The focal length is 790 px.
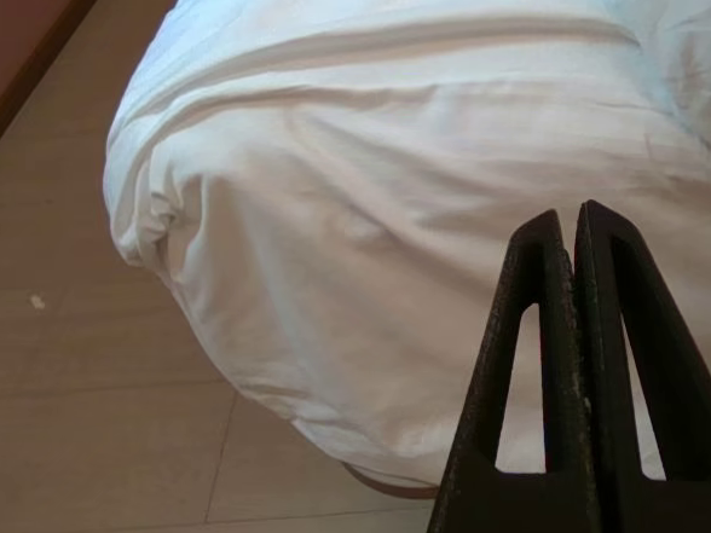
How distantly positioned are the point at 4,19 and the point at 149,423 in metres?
1.00

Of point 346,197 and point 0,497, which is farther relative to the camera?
point 0,497

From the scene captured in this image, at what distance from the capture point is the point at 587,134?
0.40 meters

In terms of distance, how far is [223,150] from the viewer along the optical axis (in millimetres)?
451

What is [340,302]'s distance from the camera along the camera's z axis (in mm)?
475

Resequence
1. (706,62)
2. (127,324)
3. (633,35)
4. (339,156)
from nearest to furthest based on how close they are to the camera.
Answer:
1. (706,62)
2. (633,35)
3. (339,156)
4. (127,324)

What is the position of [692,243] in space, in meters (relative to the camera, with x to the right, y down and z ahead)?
(0.187, -0.013, 0.415)

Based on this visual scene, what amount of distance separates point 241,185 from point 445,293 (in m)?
0.13

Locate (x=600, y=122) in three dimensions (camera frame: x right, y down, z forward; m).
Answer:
(0.129, -0.077, 0.402)

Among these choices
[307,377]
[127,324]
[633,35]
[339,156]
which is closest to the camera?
[633,35]

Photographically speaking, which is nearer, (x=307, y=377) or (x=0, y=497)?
(x=307, y=377)

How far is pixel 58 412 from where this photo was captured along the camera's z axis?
1085 mm

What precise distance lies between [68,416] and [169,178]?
706 millimetres

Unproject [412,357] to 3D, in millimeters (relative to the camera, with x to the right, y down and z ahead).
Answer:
(37, 56, 489)

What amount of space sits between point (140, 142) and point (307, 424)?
0.22 m

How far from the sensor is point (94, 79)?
1.67 m

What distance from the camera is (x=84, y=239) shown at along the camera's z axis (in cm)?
132.0

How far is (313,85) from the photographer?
0.44m

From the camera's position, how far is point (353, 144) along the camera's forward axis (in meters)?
0.44

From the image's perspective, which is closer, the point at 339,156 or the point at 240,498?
the point at 339,156

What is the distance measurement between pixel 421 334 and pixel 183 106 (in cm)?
18.7

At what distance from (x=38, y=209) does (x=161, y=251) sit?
98.2 centimetres

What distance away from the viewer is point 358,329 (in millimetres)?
483
